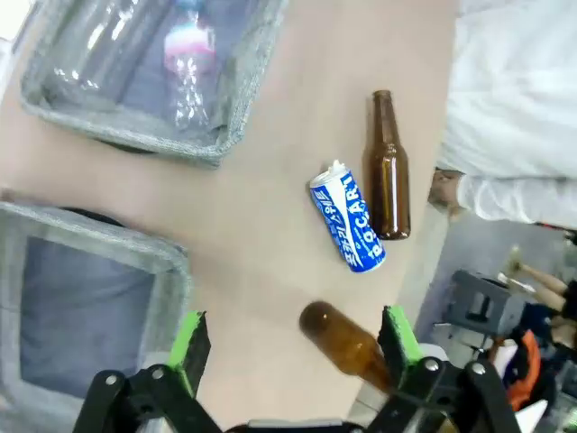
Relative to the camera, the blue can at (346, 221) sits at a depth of 376 millimeters.
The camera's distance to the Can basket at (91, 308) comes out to 314 millimeters.
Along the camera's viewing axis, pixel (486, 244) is 1853 millimeters out.
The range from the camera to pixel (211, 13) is 323 millimeters.
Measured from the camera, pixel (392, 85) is 426 millimeters away.
